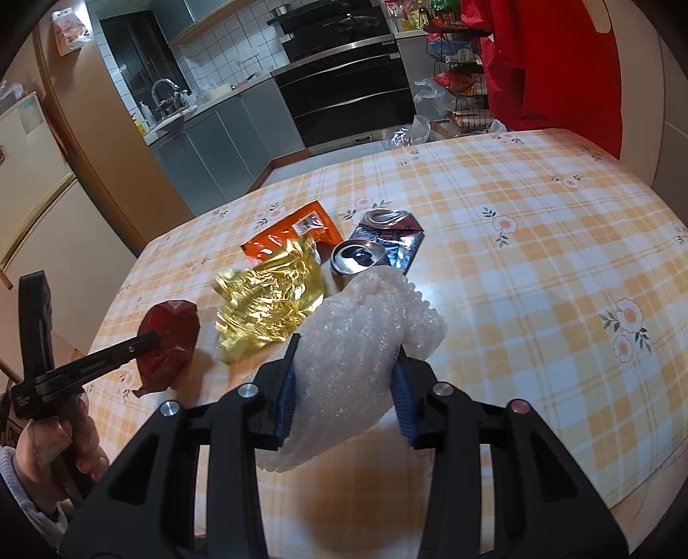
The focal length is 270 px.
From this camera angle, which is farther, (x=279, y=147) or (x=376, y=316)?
(x=279, y=147)

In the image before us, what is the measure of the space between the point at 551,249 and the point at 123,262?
4.081 feet

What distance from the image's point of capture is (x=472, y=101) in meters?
1.00

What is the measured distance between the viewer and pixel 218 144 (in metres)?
1.40

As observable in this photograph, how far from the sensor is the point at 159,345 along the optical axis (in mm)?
208

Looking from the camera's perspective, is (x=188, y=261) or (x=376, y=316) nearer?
(x=376, y=316)

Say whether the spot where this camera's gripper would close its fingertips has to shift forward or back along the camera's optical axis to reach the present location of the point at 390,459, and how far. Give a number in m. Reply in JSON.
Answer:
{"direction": "forward", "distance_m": 0.022}

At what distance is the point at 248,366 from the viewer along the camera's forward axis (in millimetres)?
243

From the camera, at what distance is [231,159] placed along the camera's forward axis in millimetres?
1537

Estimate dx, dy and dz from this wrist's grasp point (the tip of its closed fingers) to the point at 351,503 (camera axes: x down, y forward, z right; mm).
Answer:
(123, 5, 4)

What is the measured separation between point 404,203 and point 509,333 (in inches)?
8.60

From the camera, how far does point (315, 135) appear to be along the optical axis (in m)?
1.84

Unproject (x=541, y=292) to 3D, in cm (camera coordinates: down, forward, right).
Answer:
(1.5, 19.1, 17.8)

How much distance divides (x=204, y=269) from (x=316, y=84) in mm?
1738

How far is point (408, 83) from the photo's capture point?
1423 mm

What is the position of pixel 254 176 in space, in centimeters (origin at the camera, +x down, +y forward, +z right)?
(-73.5, 179.2, -67.0)

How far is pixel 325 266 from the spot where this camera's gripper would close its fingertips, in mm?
171

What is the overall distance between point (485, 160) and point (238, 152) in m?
1.72

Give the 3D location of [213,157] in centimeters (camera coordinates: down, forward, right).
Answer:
(-72.7, 136.7, -80.8)

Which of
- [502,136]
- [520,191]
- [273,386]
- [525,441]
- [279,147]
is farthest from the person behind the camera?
[279,147]

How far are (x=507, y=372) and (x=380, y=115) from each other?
6.406ft

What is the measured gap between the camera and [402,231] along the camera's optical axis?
0.29m

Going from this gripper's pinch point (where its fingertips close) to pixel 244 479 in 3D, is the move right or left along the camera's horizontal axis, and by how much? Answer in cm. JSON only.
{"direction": "left", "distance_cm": 2.3}

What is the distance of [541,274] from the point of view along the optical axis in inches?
7.91

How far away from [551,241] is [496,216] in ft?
0.24

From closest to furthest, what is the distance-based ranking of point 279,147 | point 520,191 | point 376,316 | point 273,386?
point 273,386 < point 376,316 < point 520,191 < point 279,147

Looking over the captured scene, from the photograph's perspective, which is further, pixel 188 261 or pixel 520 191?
pixel 188 261
